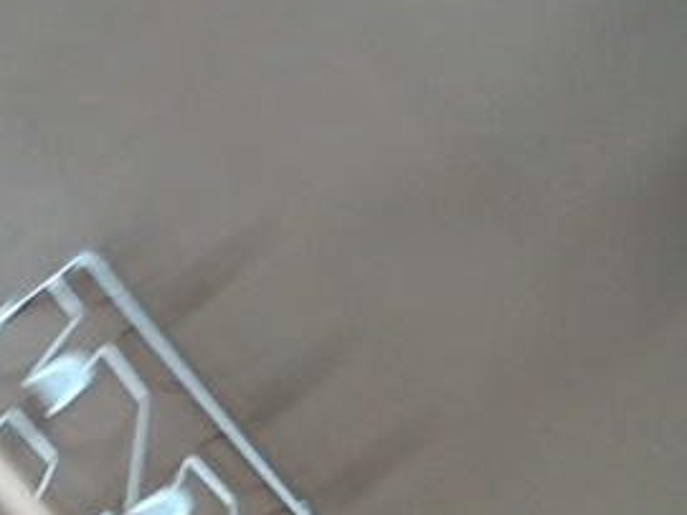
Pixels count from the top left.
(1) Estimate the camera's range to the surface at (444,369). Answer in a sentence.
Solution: The photo places the surface at (444,369) at a depth of 62.9 centimetres.
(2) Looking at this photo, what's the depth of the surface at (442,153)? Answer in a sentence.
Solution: The surface at (442,153) is at a depth of 61.1 centimetres.
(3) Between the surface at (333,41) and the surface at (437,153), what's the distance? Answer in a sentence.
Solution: The real-world distance between the surface at (333,41) and the surface at (437,153) is approximately 9.3 centimetres.
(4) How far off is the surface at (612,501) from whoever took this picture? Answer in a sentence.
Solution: The surface at (612,501) has a depth from the camera of 65.1 centimetres.
